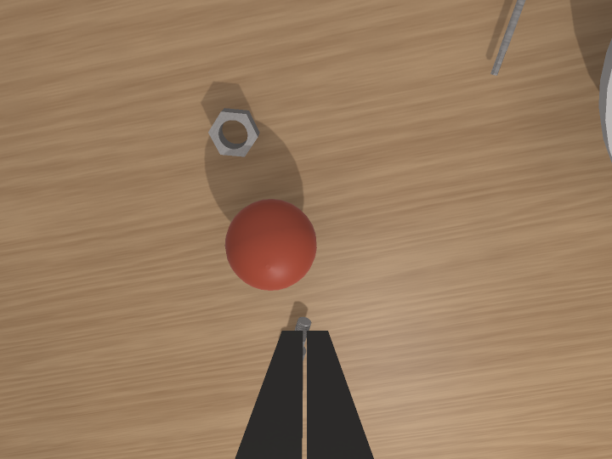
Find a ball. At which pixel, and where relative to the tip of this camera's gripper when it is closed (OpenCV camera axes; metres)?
[270, 244], offset (-0.015, -0.027, 0.056)

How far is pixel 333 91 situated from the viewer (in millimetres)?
195

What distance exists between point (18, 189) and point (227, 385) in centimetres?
15.8

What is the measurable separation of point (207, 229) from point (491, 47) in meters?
0.158

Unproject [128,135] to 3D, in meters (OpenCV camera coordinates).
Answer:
(-0.083, -0.044, 0.202)

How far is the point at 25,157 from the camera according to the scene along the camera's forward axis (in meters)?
0.206

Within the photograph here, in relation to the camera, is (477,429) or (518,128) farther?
(477,429)

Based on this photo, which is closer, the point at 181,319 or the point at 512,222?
the point at 512,222

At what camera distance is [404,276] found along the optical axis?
235 millimetres

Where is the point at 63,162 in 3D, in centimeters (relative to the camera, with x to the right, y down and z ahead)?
(-11.7, -3.2, 20.7)

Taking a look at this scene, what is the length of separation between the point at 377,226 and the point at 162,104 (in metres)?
0.119

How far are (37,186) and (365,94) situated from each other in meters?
0.165

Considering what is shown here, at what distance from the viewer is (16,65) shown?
18.9cm

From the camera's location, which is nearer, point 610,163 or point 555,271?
point 610,163

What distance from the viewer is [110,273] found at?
0.763 ft

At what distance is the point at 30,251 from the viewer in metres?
0.227

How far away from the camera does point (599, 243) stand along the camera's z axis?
228 mm

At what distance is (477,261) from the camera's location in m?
0.232

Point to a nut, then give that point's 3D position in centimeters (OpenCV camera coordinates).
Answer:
[227, 144], at (-3.6, -3.9, 19.8)
